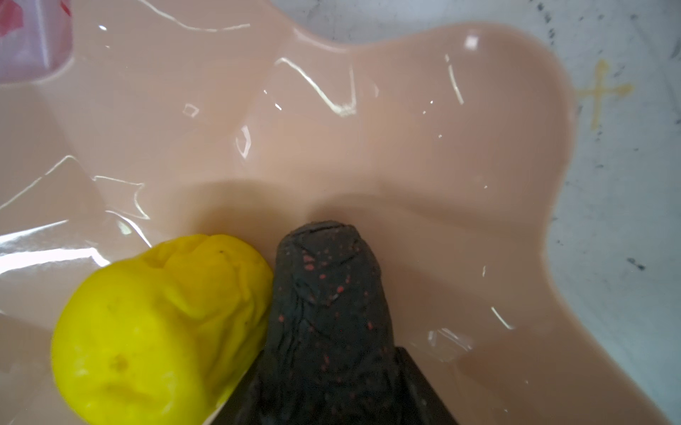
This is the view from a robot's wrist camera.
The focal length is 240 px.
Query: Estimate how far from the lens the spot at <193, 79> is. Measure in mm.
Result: 84mm
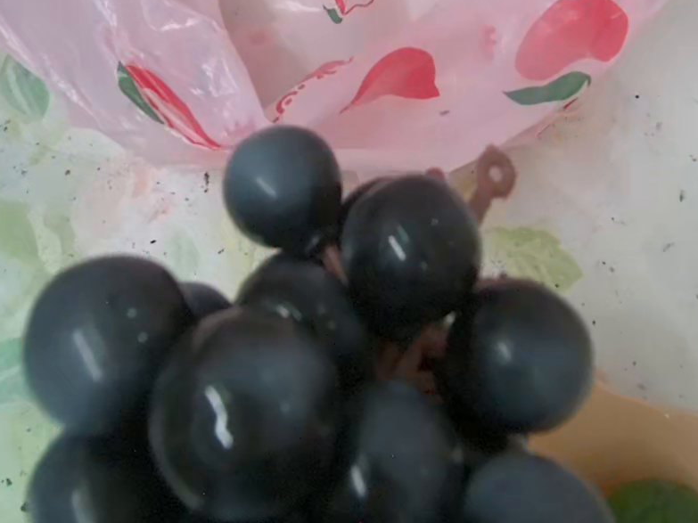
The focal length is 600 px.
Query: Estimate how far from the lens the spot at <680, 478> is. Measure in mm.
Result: 233mm
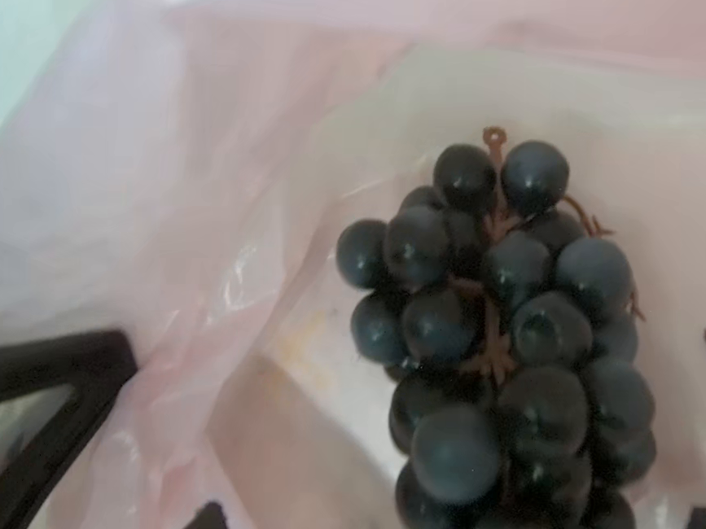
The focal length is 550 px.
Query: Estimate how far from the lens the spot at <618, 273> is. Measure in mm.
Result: 121mm
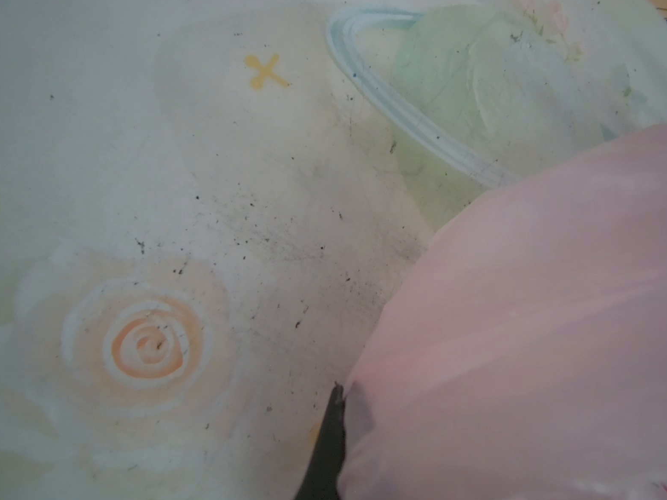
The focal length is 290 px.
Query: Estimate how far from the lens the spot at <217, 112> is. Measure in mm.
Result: 144mm
